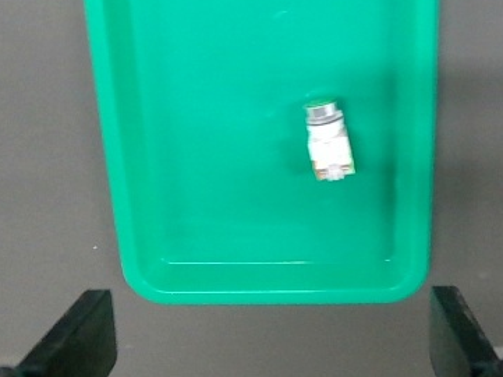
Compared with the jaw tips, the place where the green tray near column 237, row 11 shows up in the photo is higher.
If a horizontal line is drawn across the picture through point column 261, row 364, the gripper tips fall above it.
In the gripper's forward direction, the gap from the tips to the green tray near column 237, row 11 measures 0.28 m.
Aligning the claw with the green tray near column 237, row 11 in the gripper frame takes 0.05 m left and 0.12 m up.
